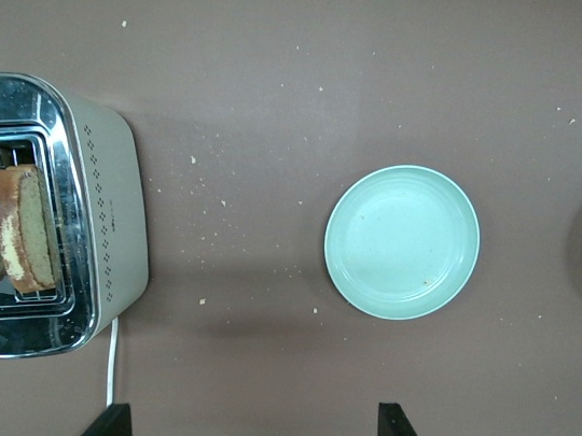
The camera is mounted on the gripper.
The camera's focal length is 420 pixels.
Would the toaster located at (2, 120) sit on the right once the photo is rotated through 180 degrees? yes
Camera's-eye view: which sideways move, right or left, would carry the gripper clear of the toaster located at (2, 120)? right
